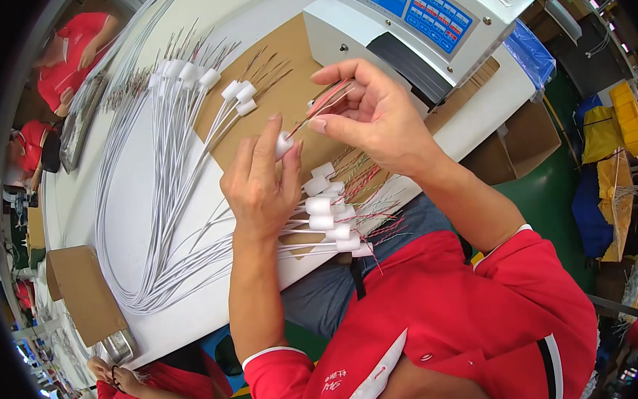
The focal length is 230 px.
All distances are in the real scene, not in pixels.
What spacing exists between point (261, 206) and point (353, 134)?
0.111m

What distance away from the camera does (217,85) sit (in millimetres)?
380

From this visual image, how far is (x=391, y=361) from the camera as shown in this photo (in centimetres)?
19.7

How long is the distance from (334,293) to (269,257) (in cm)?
27.5

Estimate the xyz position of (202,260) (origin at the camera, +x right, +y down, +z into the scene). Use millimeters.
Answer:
(-213, 110, 362)

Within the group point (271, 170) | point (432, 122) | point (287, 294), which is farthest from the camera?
point (287, 294)

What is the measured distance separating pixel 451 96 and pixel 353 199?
265mm

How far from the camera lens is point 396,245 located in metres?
0.461

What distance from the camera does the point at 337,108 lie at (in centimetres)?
22.4

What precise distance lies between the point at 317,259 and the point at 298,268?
3.4 centimetres

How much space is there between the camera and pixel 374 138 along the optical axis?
0.179 m

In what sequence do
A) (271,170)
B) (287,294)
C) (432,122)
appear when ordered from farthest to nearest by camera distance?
(287,294) → (432,122) → (271,170)

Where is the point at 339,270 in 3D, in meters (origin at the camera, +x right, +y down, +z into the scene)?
(0.049, 0.174, 0.536)

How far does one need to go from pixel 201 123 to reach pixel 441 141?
1.450 feet

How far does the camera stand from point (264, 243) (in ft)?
0.881

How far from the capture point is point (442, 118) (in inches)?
13.07

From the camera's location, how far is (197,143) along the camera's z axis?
379 millimetres

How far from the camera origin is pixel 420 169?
0.185 metres

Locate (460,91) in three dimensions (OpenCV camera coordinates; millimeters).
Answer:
(261, -205, 328)

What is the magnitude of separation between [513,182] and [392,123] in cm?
106.4

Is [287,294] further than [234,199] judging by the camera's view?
Yes
